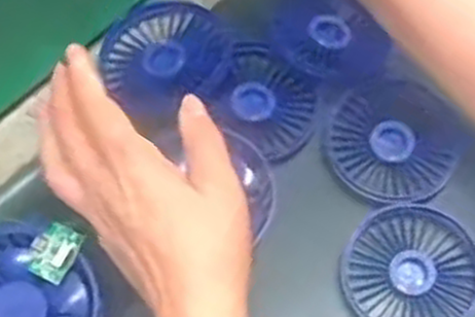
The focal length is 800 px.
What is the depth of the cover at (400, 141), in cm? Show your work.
Edge pixels: (323, 141), (460, 141)
True size ≈ 9.2 cm
Size in the image = 460 - 323 = 137 px
Depth = focal length × true size / size in the image = 800 × 9.2 / 137 = 53.7 cm
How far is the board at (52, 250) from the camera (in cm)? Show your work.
Edge pixels: (68, 225), (39, 278)
True size ≈ 3.3 cm
Size in the image = √((68 - 39)² + (278 - 225)²) = 60 px
Depth = focal length × true size / size in the image = 800 × 3.3 / 60 = 44.0 cm
